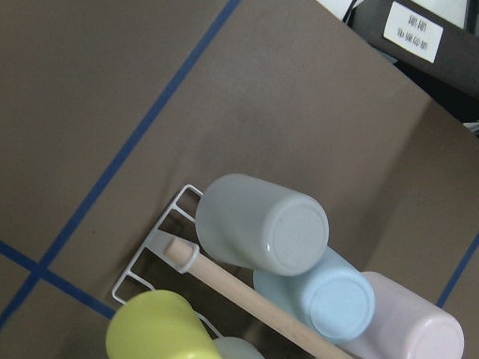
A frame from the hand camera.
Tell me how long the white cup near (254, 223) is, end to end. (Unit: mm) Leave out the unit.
102
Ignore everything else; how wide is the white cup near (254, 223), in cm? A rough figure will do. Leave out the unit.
6
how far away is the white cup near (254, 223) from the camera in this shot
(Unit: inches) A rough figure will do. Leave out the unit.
11
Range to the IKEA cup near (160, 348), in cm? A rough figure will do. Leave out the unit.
29
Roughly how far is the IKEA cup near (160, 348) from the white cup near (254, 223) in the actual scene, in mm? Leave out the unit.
104
